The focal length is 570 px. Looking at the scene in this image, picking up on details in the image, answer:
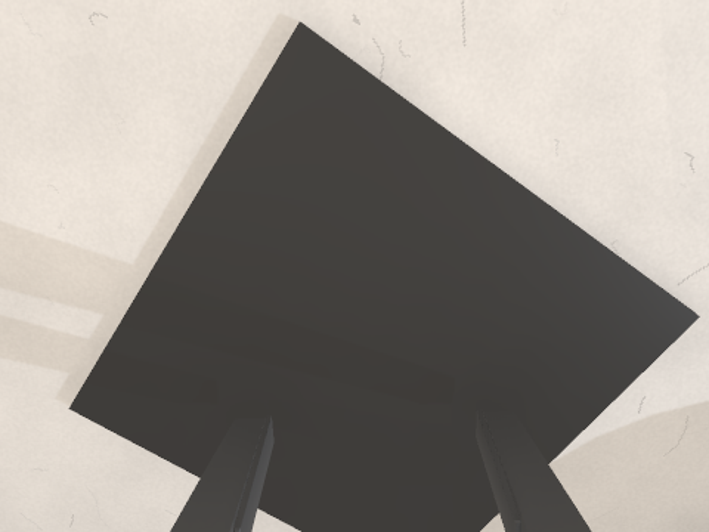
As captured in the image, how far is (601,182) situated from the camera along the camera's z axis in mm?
102

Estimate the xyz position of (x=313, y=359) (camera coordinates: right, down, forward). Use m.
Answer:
(-0.008, 0.019, 0.115)

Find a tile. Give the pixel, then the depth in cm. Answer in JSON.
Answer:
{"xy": [371, 311], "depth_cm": 11.1}

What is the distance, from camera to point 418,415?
11.9 cm

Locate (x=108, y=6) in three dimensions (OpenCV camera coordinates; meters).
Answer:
(-0.041, -0.043, 0.095)

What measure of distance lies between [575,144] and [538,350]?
0.041m

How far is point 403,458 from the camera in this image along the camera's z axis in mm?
123

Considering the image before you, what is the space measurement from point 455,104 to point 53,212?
77 millimetres

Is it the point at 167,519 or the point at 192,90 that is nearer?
the point at 192,90

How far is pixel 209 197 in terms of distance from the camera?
10.4 centimetres

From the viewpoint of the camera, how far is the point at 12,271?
11.4 cm

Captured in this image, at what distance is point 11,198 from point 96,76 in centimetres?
3.0

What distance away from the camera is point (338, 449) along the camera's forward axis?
0.123 meters

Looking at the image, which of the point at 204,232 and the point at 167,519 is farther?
the point at 167,519

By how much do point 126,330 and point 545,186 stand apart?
86 millimetres

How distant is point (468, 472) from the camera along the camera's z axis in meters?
0.124

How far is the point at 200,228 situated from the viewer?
106mm
